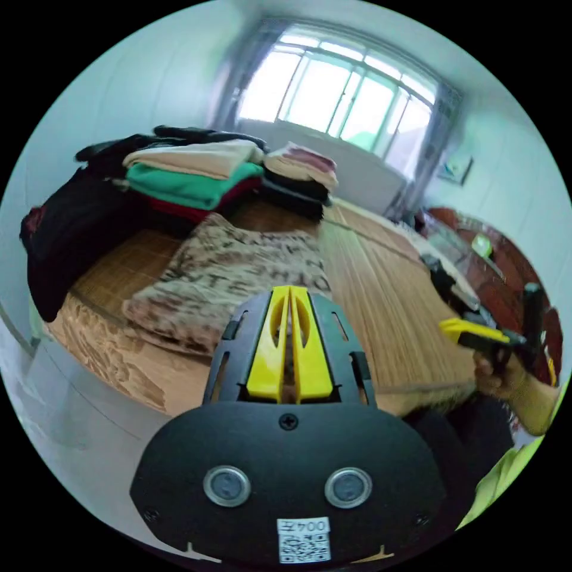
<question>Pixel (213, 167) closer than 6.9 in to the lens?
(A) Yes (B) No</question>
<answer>(B) No</answer>
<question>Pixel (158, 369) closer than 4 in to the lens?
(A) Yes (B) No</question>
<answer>(B) No</answer>
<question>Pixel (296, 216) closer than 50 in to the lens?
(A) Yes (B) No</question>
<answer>(A) Yes</answer>
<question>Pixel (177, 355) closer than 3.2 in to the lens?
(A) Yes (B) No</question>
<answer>(B) No</answer>
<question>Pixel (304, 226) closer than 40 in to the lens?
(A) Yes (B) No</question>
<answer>(A) Yes</answer>
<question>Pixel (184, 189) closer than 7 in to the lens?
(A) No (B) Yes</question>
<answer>(A) No</answer>
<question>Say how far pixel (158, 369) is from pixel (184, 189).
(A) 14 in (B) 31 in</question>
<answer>(A) 14 in</answer>
